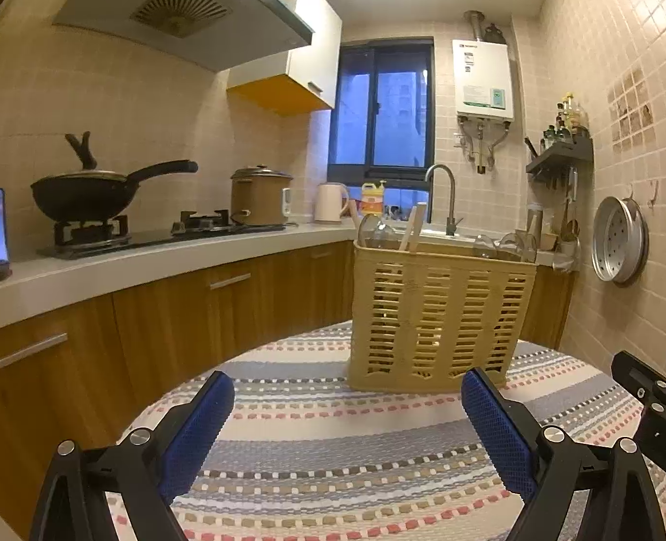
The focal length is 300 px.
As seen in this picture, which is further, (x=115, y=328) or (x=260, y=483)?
(x=115, y=328)

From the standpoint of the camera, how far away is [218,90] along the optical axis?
1.21m

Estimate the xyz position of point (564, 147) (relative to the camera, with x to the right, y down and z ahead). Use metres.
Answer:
(0.888, -0.504, 0.841)

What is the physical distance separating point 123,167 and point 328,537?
3.901 ft

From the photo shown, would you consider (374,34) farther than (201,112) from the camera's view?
Yes

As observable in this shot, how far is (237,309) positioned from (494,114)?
165.3 cm

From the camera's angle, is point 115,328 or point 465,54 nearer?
point 115,328

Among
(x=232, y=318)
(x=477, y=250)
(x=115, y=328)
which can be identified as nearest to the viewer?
(x=477, y=250)

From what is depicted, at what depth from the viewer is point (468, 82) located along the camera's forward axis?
138.3 cm

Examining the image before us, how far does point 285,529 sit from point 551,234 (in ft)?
4.82

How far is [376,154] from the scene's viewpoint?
1.90 meters

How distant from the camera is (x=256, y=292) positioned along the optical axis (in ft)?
2.56

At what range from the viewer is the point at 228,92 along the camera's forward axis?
4.136ft

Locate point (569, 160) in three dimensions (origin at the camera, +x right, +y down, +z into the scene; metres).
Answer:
(0.946, -0.473, 0.879)

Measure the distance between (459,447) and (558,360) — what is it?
26.0cm

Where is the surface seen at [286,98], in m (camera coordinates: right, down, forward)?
(-0.260, -0.930, 1.419)

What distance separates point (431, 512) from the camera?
0.14 meters

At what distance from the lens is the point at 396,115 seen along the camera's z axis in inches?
70.87

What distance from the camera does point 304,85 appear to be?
1266 mm

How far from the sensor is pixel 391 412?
258mm

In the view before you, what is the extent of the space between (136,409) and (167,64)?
49.43 inches

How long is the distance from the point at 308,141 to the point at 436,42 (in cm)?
114.5

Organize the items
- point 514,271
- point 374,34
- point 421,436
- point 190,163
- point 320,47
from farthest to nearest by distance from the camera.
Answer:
point 374,34, point 320,47, point 190,163, point 514,271, point 421,436
